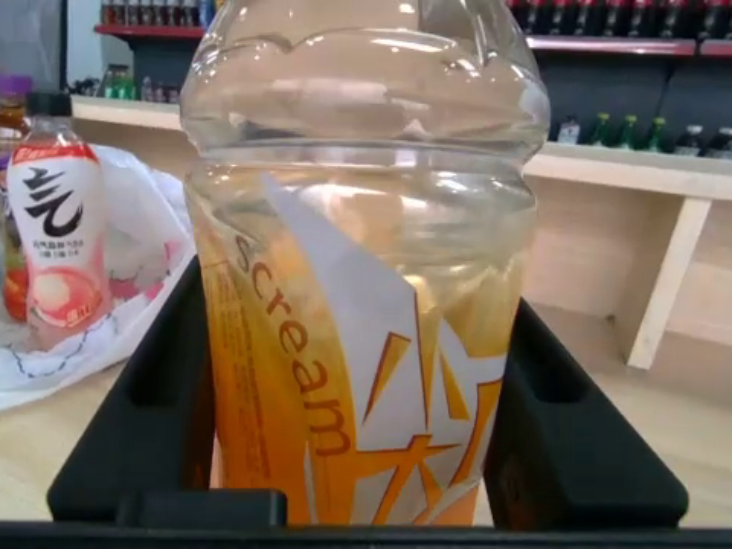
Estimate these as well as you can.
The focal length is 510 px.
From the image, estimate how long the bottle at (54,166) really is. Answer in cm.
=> 18.4 cm
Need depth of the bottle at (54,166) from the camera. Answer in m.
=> 0.362 m
